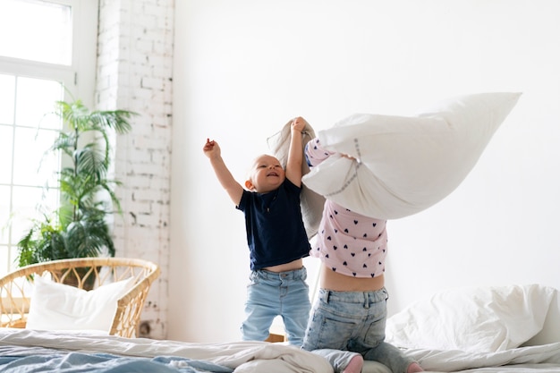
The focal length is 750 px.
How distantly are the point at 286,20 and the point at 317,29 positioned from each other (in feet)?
1.01

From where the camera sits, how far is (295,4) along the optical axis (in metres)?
4.13

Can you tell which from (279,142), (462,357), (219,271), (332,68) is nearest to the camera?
(462,357)

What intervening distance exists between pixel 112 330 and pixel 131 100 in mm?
2247

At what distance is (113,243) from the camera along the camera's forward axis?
484cm

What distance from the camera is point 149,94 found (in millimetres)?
5141

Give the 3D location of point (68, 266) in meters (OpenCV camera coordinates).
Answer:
(-1.08, 0.41, 3.86)

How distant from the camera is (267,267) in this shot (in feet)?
7.94

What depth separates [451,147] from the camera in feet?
5.70

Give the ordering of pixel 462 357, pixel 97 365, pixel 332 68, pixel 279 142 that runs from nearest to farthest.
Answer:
1. pixel 97 365
2. pixel 462 357
3. pixel 279 142
4. pixel 332 68

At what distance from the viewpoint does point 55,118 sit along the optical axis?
16.6ft

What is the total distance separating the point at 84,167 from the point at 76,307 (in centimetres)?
131

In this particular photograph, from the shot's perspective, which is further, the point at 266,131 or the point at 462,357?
the point at 266,131

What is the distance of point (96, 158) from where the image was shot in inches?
188

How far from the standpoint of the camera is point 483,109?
1.87 meters

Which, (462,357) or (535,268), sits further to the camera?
(535,268)

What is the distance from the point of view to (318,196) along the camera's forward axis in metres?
2.41

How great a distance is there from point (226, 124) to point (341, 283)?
8.96ft

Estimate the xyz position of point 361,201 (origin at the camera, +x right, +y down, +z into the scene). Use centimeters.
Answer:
(20, 4, 181)

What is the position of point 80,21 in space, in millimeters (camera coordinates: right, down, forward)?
(-1383, -1144, 5234)

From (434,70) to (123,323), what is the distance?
1.73 m

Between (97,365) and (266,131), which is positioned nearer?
(97,365)

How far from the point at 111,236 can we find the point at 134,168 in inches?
19.0
